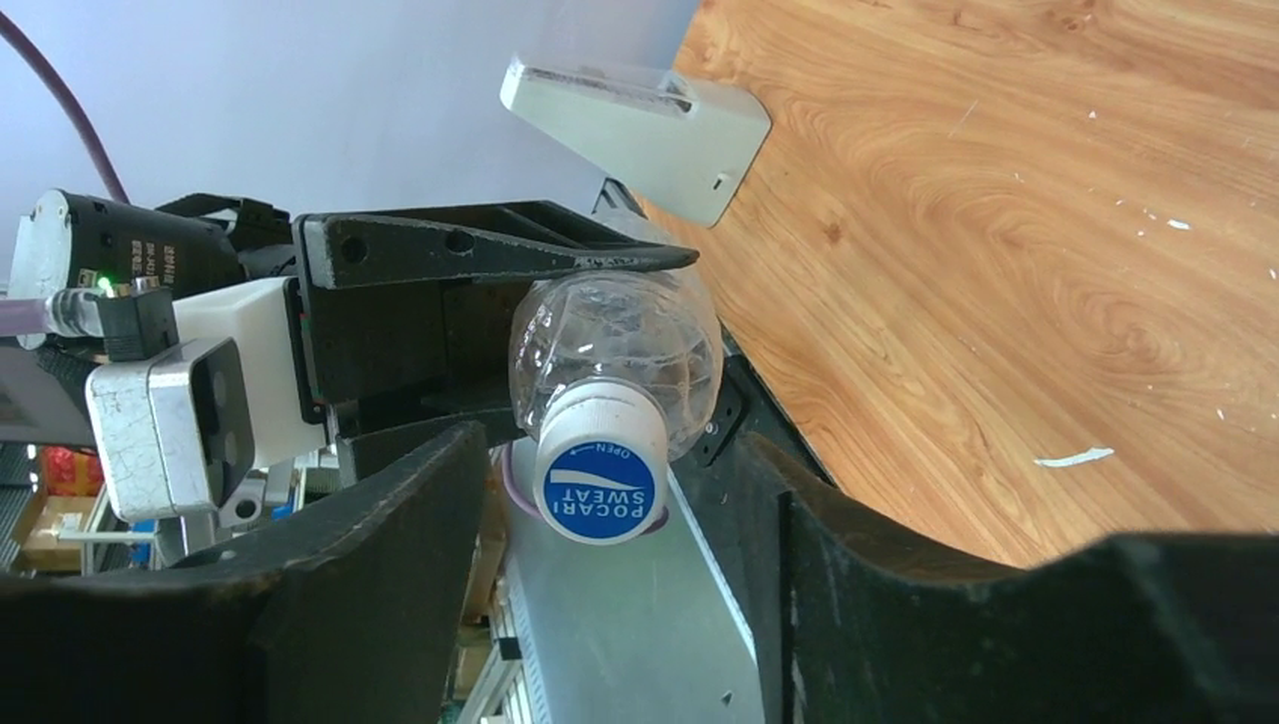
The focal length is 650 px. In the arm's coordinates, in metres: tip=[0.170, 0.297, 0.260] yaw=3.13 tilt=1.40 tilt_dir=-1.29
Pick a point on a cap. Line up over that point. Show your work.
Cap: pixel (601, 445)
Going straight down, the gripper lands at: (607, 436)
Error right in the image ≈ 0.008 m
Error up in the image ≈ -0.004 m
Image right, in the arm's axes = (cos(yaw), sin(yaw)) = (cos(3.13), sin(3.13)) = (-1.000, 0.012)
Image up, in the arm's axes = (-sin(yaw), cos(yaw)) = (-0.012, -1.000)
Move = error right · image right + error up · image up = 0.008 · (-1.000, 0.012) + (-0.004) · (-0.012, -1.000) = (-0.008, 0.004) m
Goal = tip + move = (0.170, 0.297) + (-0.008, 0.004) = (0.162, 0.301) m
Length of the move = √((-0.008)² + 0.004²) = 0.009 m
Lined up before moving (within 0.02 m)? 0.009 < 0.02, so yes
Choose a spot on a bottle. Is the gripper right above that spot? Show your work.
Bottle: pixel (614, 332)
Going straight down, the gripper lands at: (607, 436)
Error right in the image ≈ -0.019 m
Error up in the image ≈ 0.035 m
Image right, in the arm's axes = (cos(yaw), sin(yaw)) = (cos(3.13), sin(3.13)) = (-1.000, 0.012)
Image up, in the arm's axes = (-sin(yaw), cos(yaw)) = (-0.012, -1.000)
Move = error right · image right + error up · image up = -0.019 · (-1.000, 0.012) + 0.035 · (-0.012, -1.000) = (0.019, -0.035) m
Goal = tip + move = (0.170, 0.297) + (0.019, -0.035) = (0.189, 0.262) m
Length of the move = √(0.019² + (-0.035)²) = 0.040 m
Lined up (within 0.02 m)? 0.040 ≥ 0.02, so no
